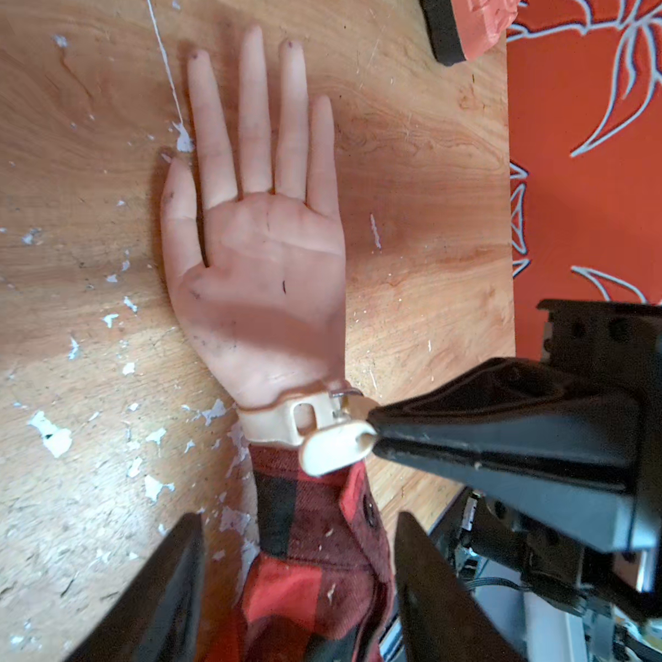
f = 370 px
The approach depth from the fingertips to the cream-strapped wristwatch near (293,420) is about 2.7 in.
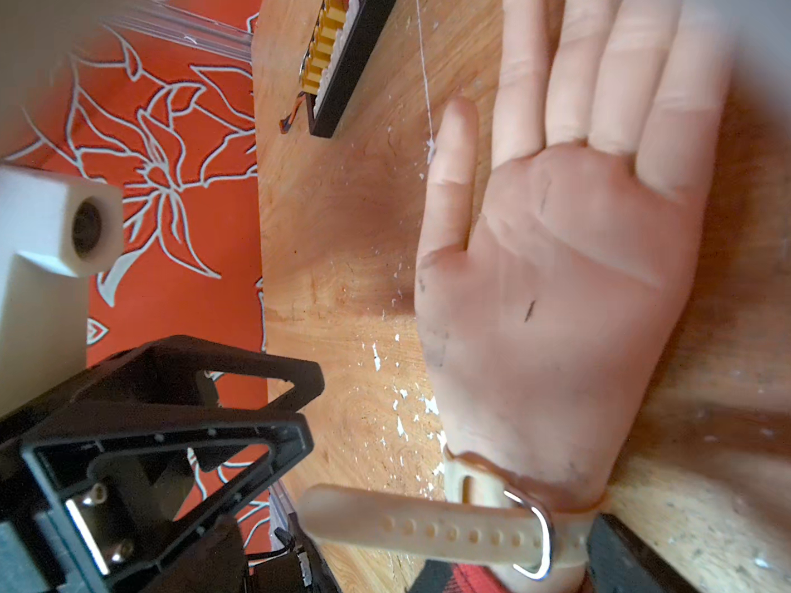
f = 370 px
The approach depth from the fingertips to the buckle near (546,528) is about 0.3 in.
